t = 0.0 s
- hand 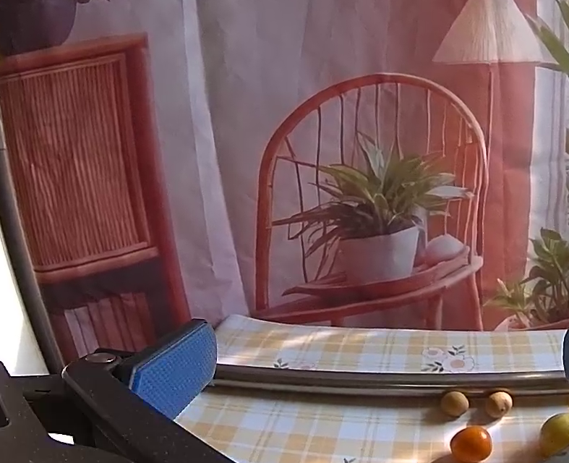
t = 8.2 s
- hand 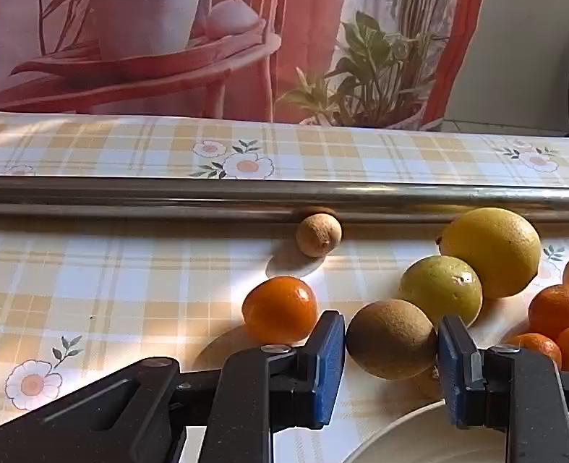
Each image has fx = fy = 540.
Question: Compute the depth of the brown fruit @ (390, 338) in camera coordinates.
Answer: 14.4 centimeters.

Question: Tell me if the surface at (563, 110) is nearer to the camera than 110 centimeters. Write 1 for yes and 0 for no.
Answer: 0

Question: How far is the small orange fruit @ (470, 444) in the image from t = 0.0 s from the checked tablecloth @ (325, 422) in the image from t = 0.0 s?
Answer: 15.8 centimeters.

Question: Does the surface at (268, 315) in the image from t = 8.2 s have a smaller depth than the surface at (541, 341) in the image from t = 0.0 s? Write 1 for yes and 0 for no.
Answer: 1

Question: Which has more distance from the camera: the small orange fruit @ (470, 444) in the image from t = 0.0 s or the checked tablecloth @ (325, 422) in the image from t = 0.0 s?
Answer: The checked tablecloth.

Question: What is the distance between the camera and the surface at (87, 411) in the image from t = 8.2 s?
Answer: 8.7 centimeters.

